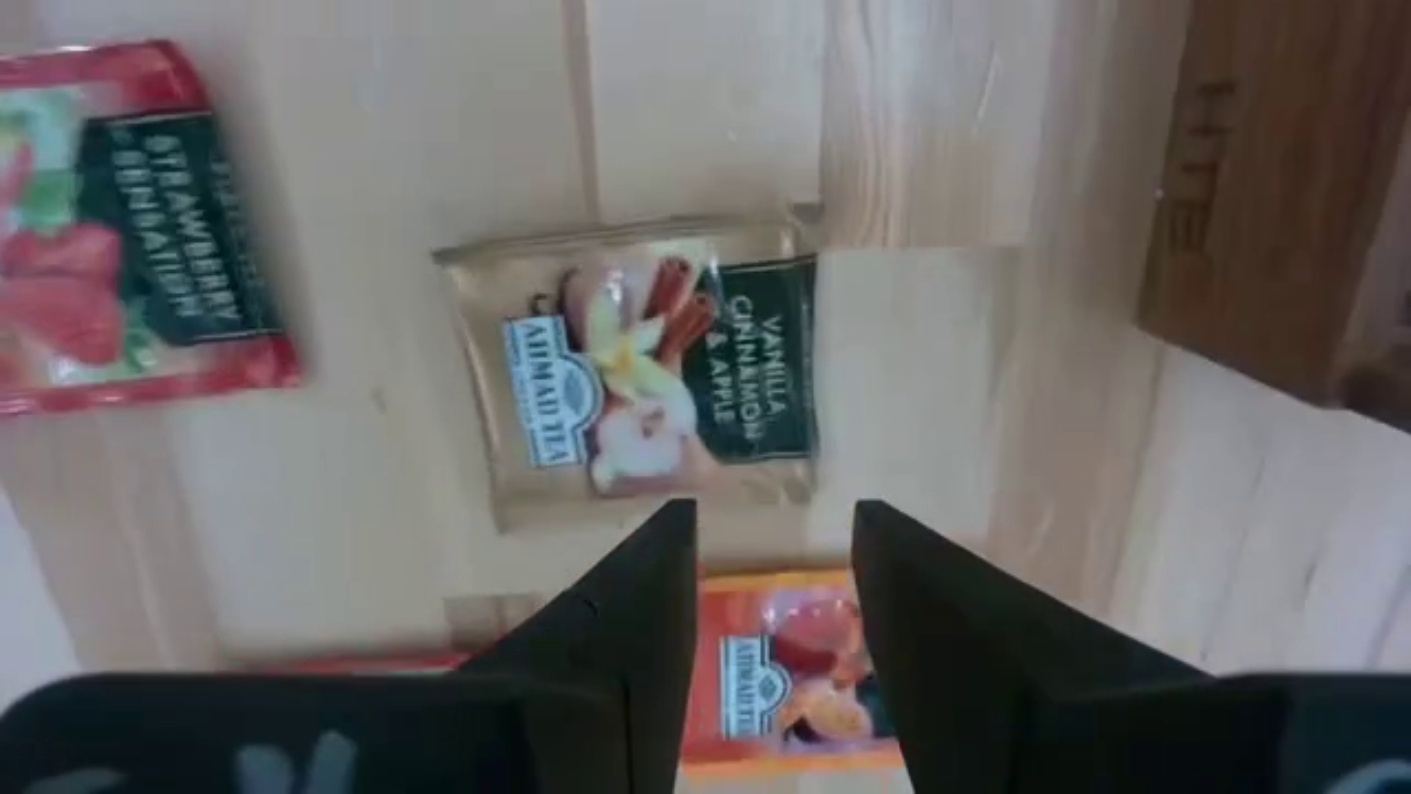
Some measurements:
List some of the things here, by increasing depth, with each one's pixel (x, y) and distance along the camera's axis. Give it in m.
- brown wooden box: [1279, 256], 0.117 m
- red tea bag packet: [128, 272], 0.138 m
- beige tea bag packet: [671, 356], 0.148 m
- red tea bag packet: [783, 678], 0.181 m

